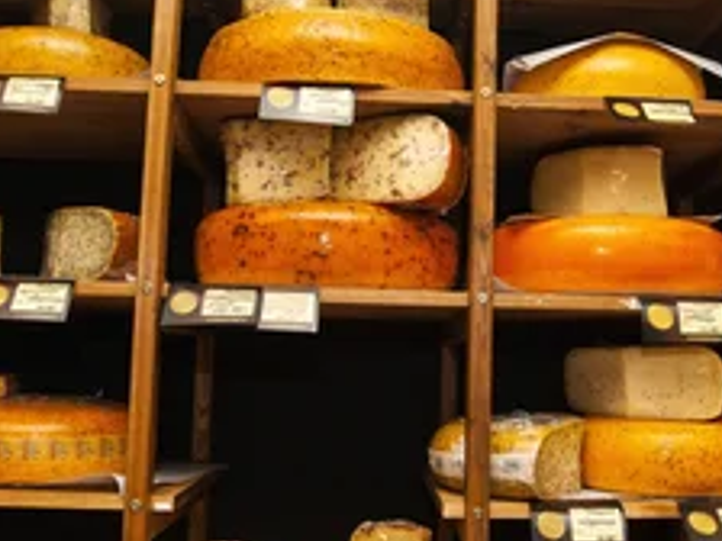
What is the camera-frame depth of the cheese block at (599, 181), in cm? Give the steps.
Opposite edges: (531, 181), (665, 181)
Physical size across the line of sight ≈ 25.2 cm
Size in the image = 665 − 531 = 134 px
Focal length ≈ 970 px
Distance from the camera = focal length × physical size ÷ size in the image = 970 × 25.2 ÷ 134 = 182.4 cm
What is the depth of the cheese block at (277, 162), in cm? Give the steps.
Opposite edges: (223, 162), (332, 162)
Physical size across the line of sight ≈ 19.5 cm
Size in the image = 332 − 223 = 109 px
Distance from the camera = focal length × physical size ÷ size in the image = 970 × 19.5 ÷ 109 = 173.5 cm
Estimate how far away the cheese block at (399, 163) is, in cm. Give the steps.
Opposite edges: (331, 163), (466, 163)
Physical size across the line of sight ≈ 23.8 cm
Size in the image = 466 − 331 = 135 px
Distance from the camera = focal length × physical size ÷ size in the image = 970 × 23.8 ÷ 135 = 171.0 cm
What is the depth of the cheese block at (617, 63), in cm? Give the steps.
Opposite edges: (507, 67), (702, 70)
Physical size across the line of sight ≈ 35.9 cm
Size in the image = √((702 − 507)² + (70 − 67)²) = 195 px
Distance from the camera = focal length × physical size ÷ size in the image = 970 × 35.9 ÷ 195 = 178.6 cm
